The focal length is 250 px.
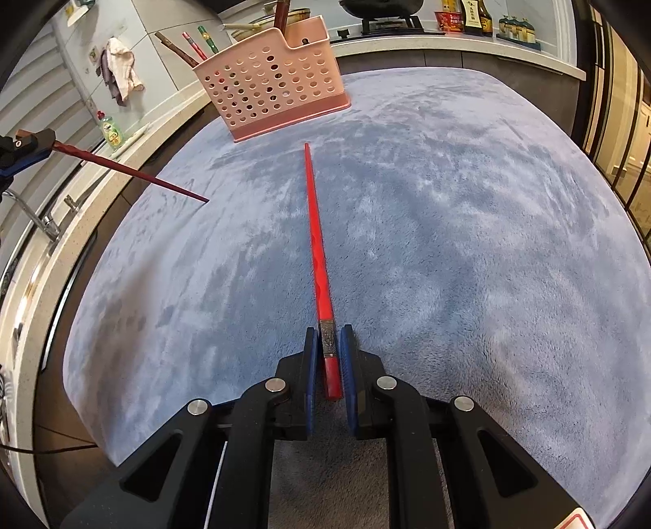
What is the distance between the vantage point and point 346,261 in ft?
0.48

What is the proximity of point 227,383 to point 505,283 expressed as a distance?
0.531 ft

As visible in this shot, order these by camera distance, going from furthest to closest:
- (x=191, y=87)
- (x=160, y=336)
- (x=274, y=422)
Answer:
(x=191, y=87) > (x=160, y=336) > (x=274, y=422)

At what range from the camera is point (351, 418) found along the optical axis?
0.224 feet

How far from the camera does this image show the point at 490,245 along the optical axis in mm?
122

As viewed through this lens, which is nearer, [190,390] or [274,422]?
[274,422]

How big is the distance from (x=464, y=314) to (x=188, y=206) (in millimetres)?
292

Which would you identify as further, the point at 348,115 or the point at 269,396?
the point at 348,115

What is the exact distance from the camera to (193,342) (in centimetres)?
14.8

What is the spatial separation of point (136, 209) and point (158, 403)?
362 mm

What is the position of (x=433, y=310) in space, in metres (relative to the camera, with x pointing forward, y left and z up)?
(0.116, -0.053, -0.018)

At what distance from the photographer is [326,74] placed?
0.811ft

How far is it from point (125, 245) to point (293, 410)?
1.175 feet

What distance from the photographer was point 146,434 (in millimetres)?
116

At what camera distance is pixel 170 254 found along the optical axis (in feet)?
0.70

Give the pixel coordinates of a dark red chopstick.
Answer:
(134, 173)

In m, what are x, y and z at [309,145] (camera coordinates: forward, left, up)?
(0.245, 0.019, 0.136)

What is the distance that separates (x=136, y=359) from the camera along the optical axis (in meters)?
0.16
